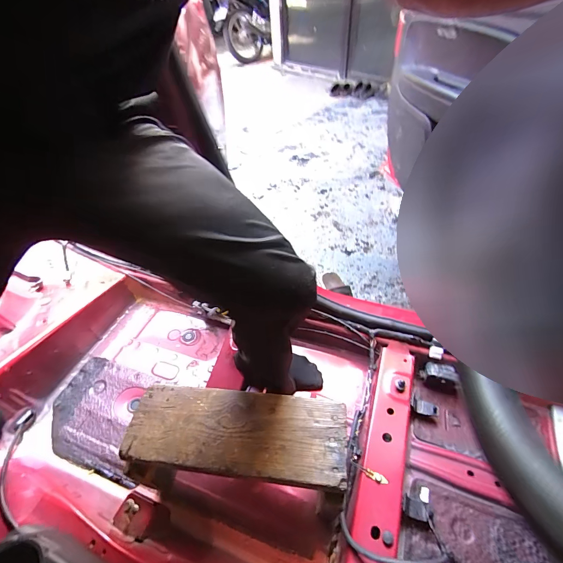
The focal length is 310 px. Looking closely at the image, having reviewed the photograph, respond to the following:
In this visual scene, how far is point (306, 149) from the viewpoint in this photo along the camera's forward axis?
7.080 ft

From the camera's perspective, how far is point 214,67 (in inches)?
51.69

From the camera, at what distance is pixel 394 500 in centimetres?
56.7

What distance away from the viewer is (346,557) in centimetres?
52.5

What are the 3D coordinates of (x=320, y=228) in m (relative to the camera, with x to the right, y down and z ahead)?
(0.200, -0.273, 1.602)

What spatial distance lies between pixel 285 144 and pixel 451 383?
199.4 centimetres

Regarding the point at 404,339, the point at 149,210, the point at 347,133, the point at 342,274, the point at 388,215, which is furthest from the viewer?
the point at 347,133

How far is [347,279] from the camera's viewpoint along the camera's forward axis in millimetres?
1361

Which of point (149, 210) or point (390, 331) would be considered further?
point (390, 331)

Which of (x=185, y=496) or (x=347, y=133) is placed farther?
(x=347, y=133)

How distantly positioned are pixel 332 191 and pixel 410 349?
4.171 feet

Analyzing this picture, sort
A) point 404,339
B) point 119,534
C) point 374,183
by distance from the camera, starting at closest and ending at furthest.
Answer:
point 119,534, point 404,339, point 374,183

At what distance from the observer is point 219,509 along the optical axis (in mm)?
632

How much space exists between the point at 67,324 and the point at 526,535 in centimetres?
112.1

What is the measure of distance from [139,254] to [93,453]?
59.9 centimetres

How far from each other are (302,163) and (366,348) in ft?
5.187

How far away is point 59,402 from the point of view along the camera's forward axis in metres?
0.801

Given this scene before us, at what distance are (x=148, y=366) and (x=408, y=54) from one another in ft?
3.912

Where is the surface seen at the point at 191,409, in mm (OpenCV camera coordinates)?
(-172, 247, 600)

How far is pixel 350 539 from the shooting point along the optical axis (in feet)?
1.734

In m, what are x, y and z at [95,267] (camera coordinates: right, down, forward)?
(-0.579, -0.043, 0.974)

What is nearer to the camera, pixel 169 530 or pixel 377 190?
pixel 169 530

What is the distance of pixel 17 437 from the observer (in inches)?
28.26
